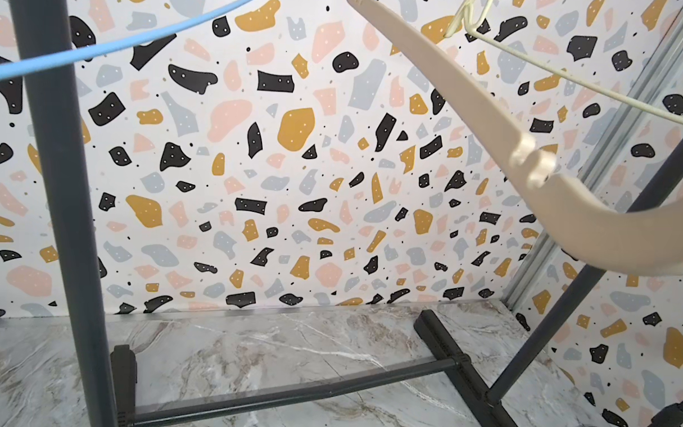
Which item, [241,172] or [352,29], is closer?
[352,29]

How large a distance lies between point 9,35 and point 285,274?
0.474 metres

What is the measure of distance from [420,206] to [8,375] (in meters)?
0.680

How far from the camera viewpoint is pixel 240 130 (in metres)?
0.517

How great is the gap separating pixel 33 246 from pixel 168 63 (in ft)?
0.988

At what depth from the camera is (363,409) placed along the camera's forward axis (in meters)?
0.585

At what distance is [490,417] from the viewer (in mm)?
596

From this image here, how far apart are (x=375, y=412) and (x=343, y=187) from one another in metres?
0.340

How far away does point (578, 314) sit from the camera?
0.801 metres

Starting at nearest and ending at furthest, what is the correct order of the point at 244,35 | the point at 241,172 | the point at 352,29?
the point at 244,35, the point at 352,29, the point at 241,172

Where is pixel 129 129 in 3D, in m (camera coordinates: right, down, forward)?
(-0.270, -0.098, 0.462)

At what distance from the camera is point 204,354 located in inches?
23.00

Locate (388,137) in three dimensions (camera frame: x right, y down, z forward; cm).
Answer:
(7.0, -10.8, 60.7)

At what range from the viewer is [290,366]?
0.616m

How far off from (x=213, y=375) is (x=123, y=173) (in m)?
0.309

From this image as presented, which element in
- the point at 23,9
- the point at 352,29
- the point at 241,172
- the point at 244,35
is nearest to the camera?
the point at 23,9

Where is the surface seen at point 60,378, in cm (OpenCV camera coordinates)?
(-39.6, 21.7, 48.4)

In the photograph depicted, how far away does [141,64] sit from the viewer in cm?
43.5

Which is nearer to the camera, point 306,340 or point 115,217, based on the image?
point 115,217

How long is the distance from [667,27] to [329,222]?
621 mm

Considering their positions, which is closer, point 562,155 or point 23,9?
point 23,9

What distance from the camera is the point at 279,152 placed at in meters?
0.553

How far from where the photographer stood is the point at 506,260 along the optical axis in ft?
2.889
